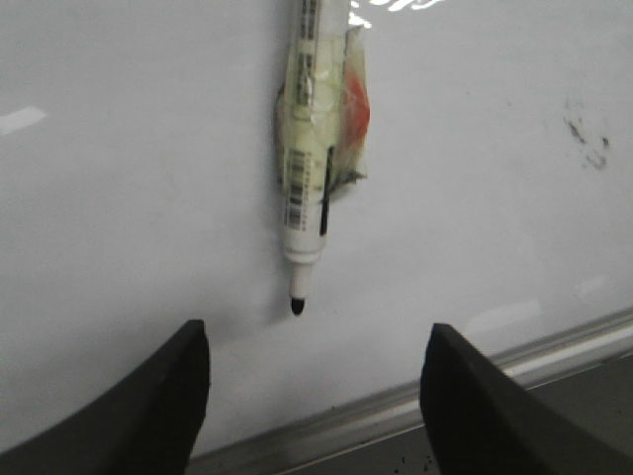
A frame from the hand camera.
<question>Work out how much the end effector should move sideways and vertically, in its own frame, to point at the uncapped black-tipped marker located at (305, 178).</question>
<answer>0.2 centimetres to the left, 3.3 centimetres up</answer>
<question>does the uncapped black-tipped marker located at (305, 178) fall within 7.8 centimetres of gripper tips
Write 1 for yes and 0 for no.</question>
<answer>1</answer>
